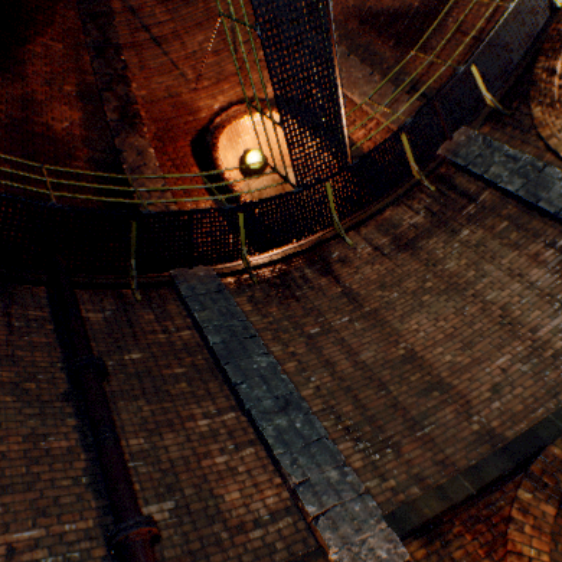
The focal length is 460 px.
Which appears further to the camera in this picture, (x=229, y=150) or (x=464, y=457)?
(x=229, y=150)

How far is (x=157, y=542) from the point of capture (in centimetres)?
384

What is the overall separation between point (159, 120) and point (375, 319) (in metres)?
6.69

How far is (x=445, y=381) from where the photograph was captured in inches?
227

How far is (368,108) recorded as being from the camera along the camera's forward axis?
1010cm

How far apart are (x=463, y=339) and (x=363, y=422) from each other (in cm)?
198

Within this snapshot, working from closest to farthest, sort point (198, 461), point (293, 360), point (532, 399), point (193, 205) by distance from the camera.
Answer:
point (198, 461) → point (532, 399) → point (293, 360) → point (193, 205)

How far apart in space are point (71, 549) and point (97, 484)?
0.65 metres

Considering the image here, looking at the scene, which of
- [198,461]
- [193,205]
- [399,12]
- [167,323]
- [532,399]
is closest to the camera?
[198,461]

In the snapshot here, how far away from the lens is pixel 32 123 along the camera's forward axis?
30.7 feet

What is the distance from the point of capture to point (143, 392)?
540 centimetres

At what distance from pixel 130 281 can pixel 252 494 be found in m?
3.98

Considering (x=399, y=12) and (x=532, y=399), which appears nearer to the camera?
(x=532, y=399)

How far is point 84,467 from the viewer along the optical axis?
14.1 feet

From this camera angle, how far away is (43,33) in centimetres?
1027

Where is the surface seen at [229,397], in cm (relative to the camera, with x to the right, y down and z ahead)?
(-61, 145, 561)

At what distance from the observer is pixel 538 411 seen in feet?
16.9

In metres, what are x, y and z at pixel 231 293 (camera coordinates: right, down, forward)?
(-0.76, 0.24, 7.53)

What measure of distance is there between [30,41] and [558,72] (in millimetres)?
9832

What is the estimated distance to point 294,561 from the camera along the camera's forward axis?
3826 millimetres

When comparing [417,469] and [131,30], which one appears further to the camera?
[131,30]

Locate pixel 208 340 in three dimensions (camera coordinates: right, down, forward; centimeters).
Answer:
(-95, 83, 624)

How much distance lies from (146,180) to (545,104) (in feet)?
23.8
